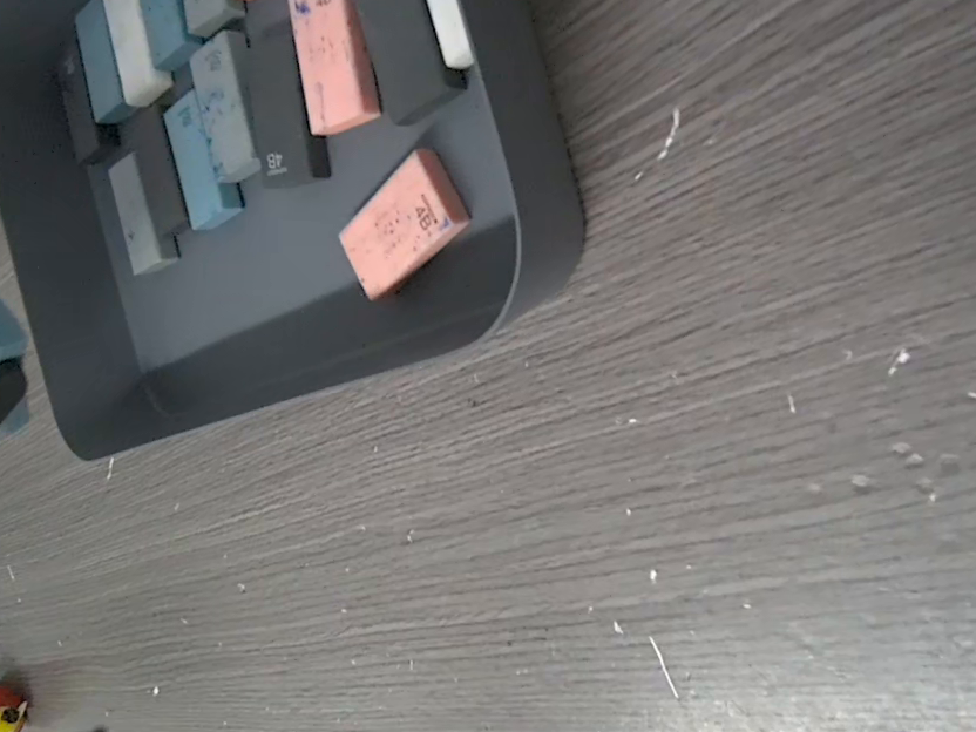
**Measure the width of the pink eraser at 408,222 from the image.
A. 3 cm
B. 6 cm**
A.

**What's the range from the camera to the pink eraser at 408,222?
A. 6 cm
B. 25 cm
C. 12 cm
D. 51 cm**
B.

**Report the depth value at the dark eraser at 417,86.
A. 62 cm
B. 23 cm
C. 38 cm**
B.

**In three-dimensional space, how far apart are the dark eraser at 417,86 and the pink eraser at 408,222?
A. 12 cm
B. 8 cm
C. 4 cm
D. 6 cm**
C.

